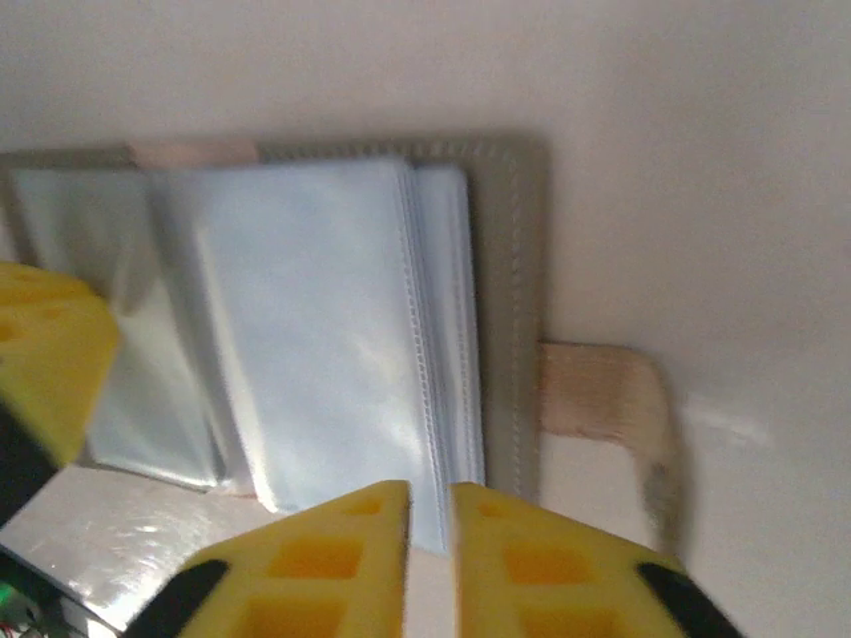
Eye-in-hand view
Sliding the grey cover located at <512, 266> over to the tan closure strap located at <592, 392> would move it in the image in this vertical direction: down.
From the tan closure strap located at <592, 392>, the jaws are off to the left as seen in the photo.
The gripper is, relative to the grey cover located at <512, 266> in this image, on the left.
